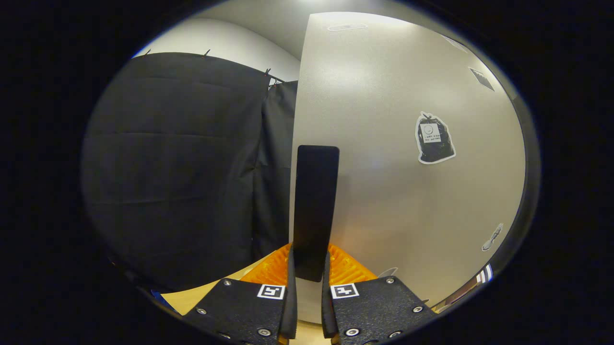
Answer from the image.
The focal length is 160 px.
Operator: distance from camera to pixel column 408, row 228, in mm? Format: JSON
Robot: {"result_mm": 129}
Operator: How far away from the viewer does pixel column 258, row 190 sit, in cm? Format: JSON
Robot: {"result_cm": 89.7}
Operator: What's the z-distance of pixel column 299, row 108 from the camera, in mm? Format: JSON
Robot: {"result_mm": 177}
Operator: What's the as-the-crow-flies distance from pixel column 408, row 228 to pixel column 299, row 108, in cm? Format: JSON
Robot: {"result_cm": 20.5}
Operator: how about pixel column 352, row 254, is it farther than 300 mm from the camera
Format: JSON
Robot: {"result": false}
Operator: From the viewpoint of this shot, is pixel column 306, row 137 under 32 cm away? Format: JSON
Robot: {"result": true}
